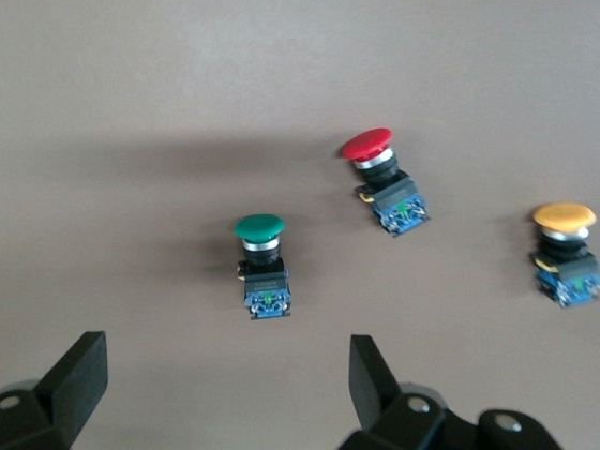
Q1. What is the depth gap between the gripper fingertips and the green-capped button near x=258, y=229, along the approach direction only, in centimeters? Reply in plain English.
A1. The gripper's remaining advance to be level with the green-capped button near x=258, y=229 is 16.0cm.

Q2. Quick sanity check: is the yellow-orange-capped button near x=560, y=216 closer than 10cm to the end effector tips? (yes/no)
A2. no

Q3. What is the distance between the camera and the red-capped button near x=368, y=145, in centimeters? Reply in plain English.
A3. The camera sees the red-capped button near x=368, y=145 at a depth of 30.3cm.

